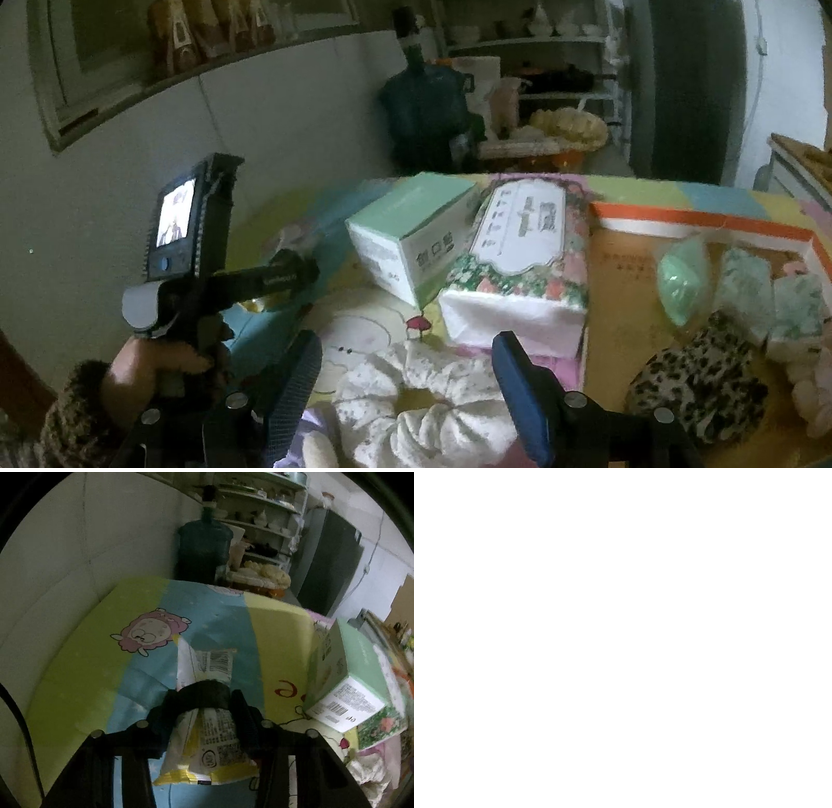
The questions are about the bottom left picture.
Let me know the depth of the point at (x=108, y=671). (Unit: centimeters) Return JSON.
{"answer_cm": 13.2}
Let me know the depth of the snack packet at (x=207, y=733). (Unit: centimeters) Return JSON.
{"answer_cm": 8.1}
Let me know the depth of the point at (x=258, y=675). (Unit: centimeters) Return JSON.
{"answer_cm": 14.6}
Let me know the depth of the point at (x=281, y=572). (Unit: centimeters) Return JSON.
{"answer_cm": 91.8}
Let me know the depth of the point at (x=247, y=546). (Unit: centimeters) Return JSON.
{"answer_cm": 99.5}
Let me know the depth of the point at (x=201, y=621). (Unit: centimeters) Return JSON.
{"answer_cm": 19.0}
